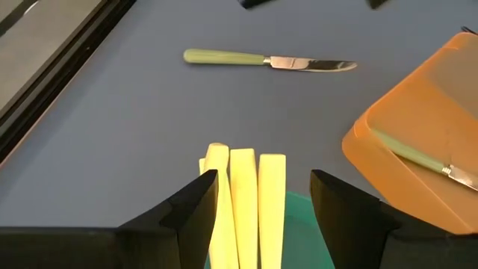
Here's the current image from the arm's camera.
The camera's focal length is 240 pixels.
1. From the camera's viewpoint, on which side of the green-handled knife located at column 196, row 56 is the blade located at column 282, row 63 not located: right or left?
left
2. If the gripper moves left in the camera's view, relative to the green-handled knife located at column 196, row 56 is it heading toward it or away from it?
toward it
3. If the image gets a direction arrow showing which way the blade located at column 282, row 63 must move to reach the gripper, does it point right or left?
left
